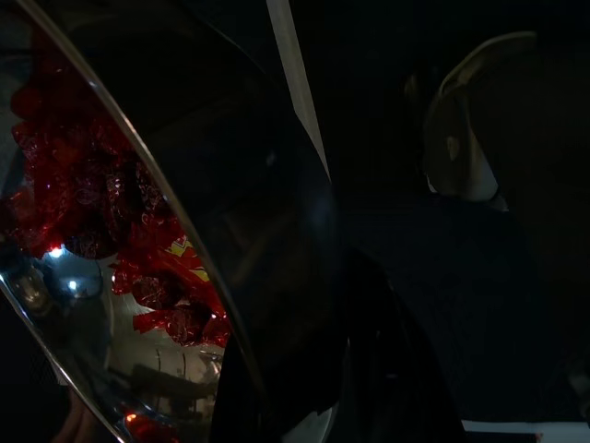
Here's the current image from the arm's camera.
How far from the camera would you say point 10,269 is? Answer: 18.7 centimeters
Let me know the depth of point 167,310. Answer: 17.2 centimeters
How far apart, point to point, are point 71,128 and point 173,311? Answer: 8.6 centimeters
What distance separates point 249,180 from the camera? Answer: 6.2 centimeters
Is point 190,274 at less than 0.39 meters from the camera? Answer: yes
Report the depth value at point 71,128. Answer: 14.2 centimeters
